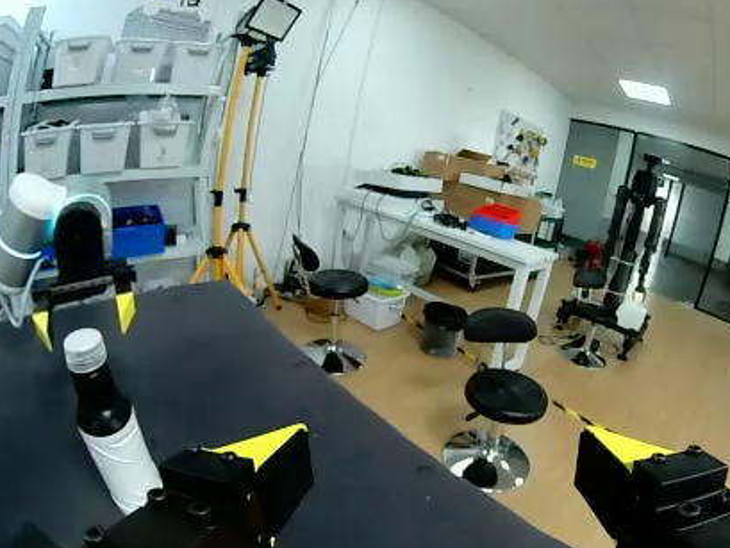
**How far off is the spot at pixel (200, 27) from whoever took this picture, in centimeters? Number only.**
183.3

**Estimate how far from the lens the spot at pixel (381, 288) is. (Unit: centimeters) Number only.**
257.1

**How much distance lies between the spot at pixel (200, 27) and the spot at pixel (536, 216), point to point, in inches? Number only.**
125.5

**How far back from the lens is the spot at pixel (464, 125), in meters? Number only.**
3.511

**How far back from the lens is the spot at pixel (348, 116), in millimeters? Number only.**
2741

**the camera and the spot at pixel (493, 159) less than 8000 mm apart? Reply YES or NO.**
YES

